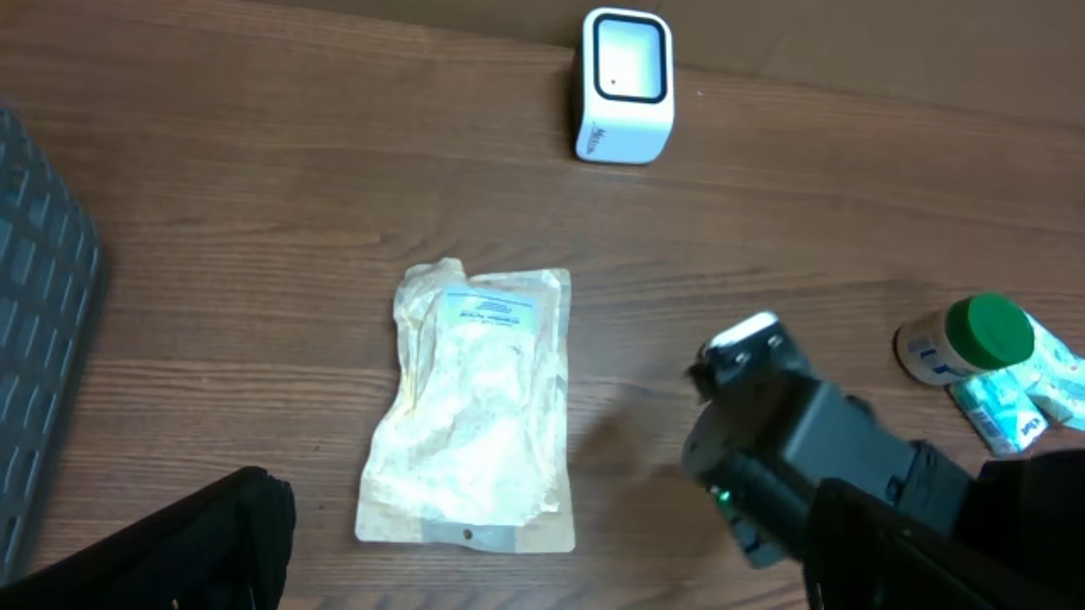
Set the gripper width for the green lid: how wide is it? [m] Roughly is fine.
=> 0.07
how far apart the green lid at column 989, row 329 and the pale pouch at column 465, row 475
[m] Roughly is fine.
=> 0.46
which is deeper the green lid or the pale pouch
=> green lid
